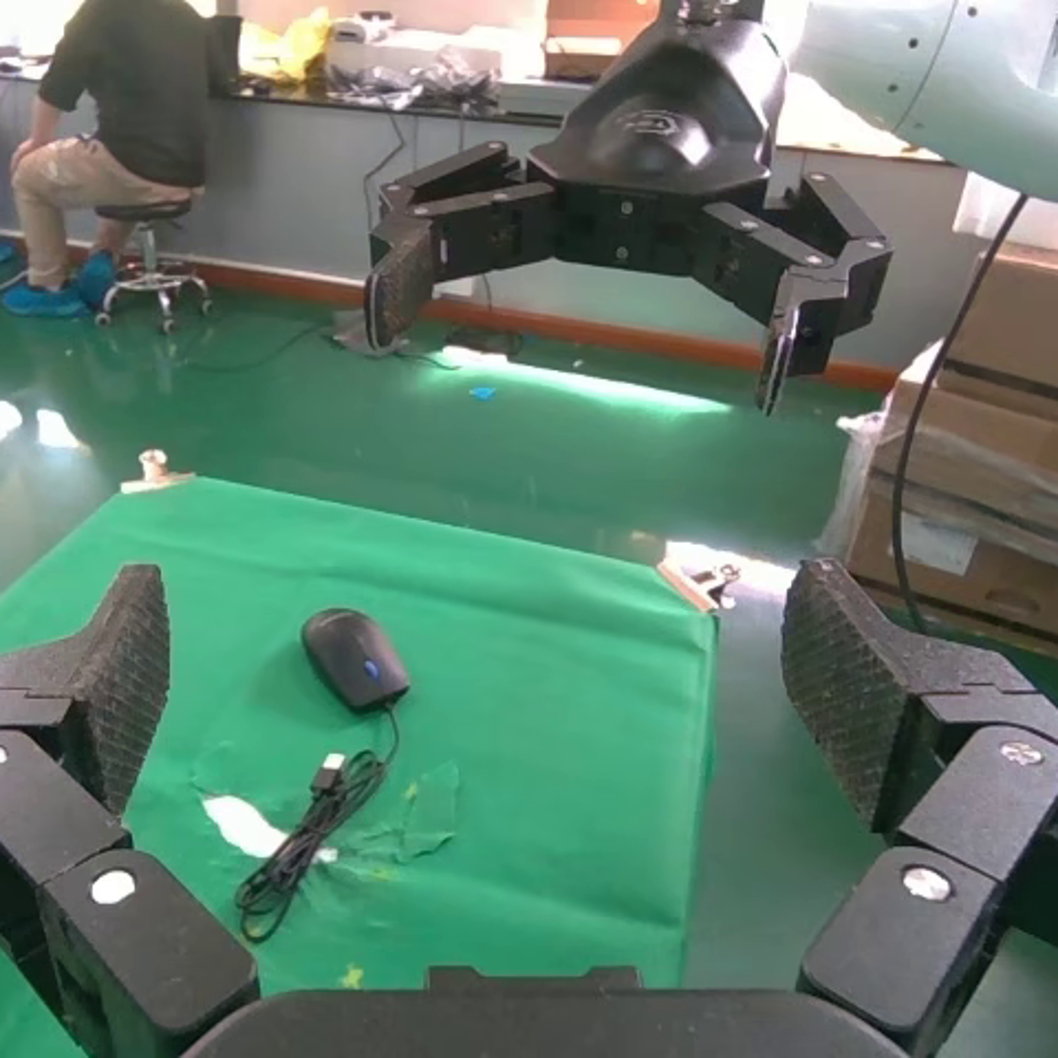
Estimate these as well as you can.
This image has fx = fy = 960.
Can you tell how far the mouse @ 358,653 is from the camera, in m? Close to 0.708 m.
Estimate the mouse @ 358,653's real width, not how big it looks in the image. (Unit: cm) Maybe 5.9 cm.
